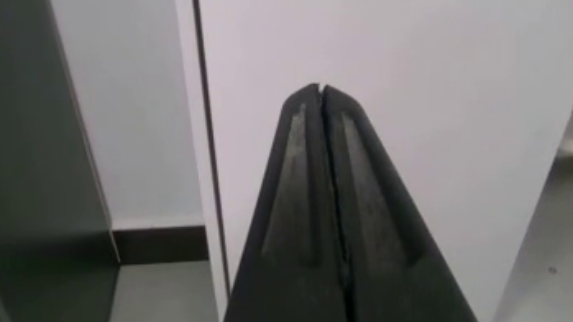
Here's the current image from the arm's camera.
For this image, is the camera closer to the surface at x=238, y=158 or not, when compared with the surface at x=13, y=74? yes
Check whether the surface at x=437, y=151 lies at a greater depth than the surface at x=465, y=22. yes
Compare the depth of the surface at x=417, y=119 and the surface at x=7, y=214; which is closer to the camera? the surface at x=417, y=119
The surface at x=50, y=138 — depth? 535 mm
